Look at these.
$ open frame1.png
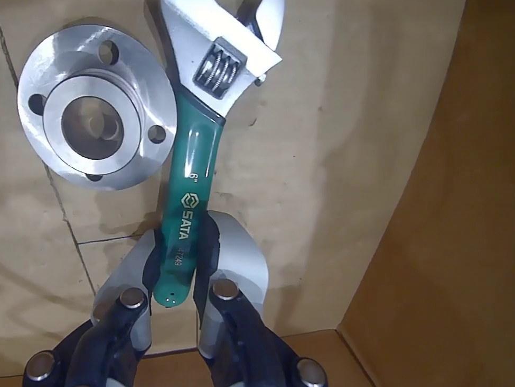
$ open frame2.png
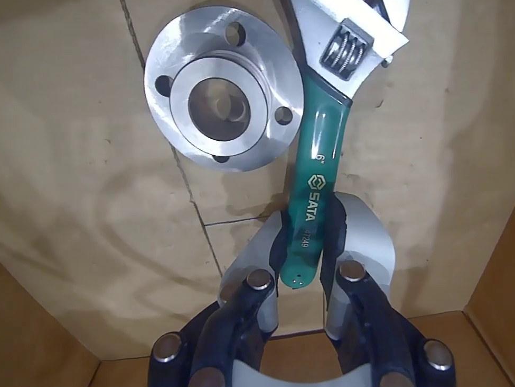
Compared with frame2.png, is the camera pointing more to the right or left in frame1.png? right
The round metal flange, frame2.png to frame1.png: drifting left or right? left
